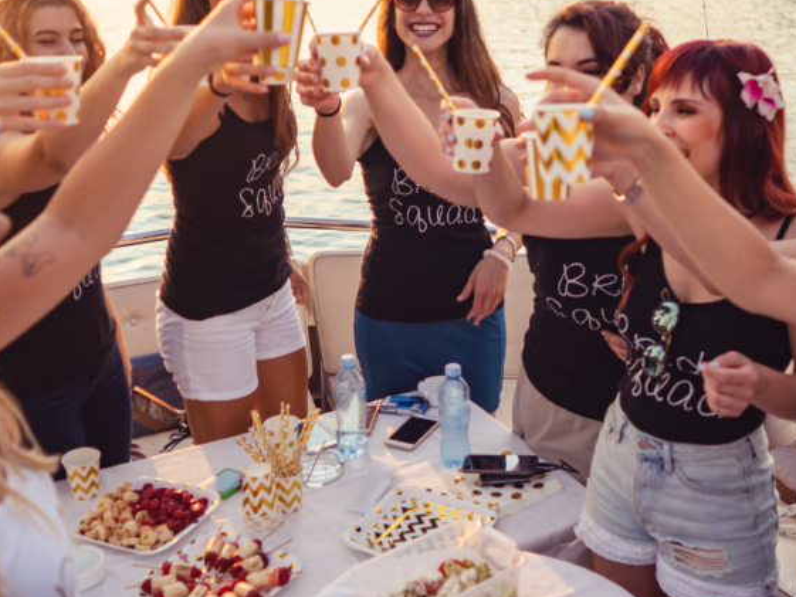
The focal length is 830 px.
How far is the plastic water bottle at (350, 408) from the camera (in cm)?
238.1
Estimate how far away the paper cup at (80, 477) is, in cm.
208.6
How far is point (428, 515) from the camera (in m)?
2.018
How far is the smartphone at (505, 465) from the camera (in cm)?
220.9
